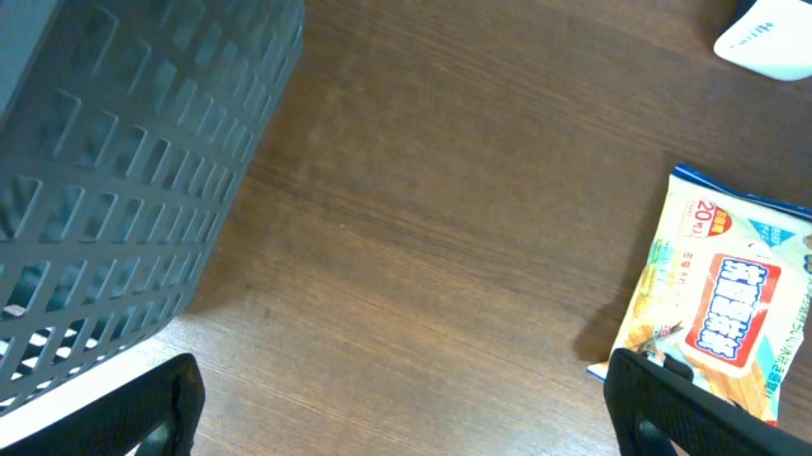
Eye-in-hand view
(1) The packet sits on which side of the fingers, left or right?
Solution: Right
